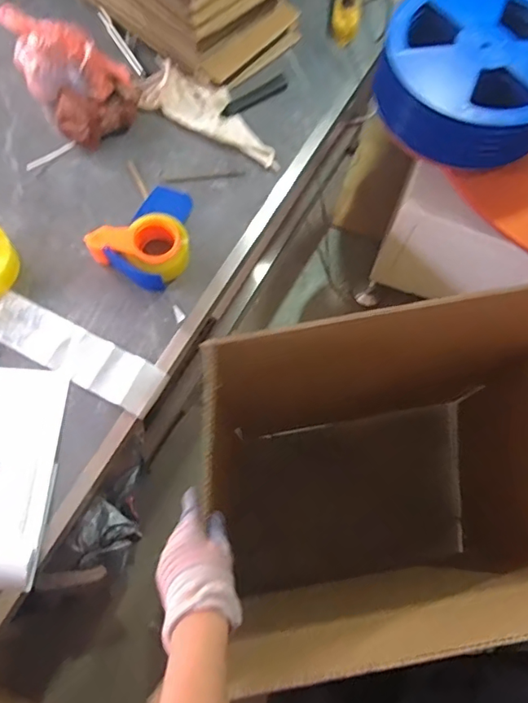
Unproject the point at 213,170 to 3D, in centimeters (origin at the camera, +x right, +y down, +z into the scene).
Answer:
(-9.4, -34.0, 96.5)

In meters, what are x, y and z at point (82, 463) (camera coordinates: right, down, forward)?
(-0.282, 0.174, 0.791)

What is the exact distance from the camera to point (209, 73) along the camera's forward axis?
3.201 ft

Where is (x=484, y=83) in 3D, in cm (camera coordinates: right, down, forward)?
(35.5, -43.2, 83.1)

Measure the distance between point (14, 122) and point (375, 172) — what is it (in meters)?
0.911

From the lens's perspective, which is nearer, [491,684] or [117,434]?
[491,684]

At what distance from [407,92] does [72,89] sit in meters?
0.586

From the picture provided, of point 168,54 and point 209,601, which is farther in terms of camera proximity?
point 168,54

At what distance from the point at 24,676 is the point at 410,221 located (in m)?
1.170

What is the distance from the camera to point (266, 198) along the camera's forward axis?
0.938 meters

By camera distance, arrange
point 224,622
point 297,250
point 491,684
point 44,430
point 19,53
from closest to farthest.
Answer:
point 224,622, point 491,684, point 44,430, point 19,53, point 297,250

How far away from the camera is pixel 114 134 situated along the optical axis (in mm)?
968

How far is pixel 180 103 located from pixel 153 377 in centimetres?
54.5

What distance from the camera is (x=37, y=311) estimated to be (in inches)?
33.76

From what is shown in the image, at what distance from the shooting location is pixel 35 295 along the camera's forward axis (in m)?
0.865

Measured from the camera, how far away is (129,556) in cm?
103.7

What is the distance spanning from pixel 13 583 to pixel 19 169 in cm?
72.5

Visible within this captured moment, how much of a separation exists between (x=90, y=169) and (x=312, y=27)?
1.897ft

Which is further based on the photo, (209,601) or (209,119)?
(209,119)

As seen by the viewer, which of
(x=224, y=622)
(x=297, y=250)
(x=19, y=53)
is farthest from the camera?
(x=297, y=250)

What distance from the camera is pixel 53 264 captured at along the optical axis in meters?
0.883

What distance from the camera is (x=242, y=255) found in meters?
0.908

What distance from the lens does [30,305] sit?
2.828 ft
